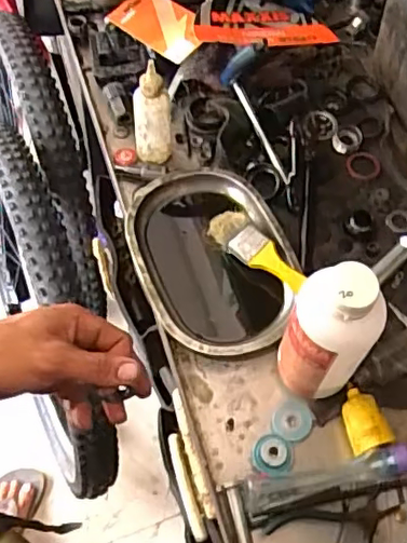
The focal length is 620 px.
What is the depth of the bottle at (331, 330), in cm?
53.2
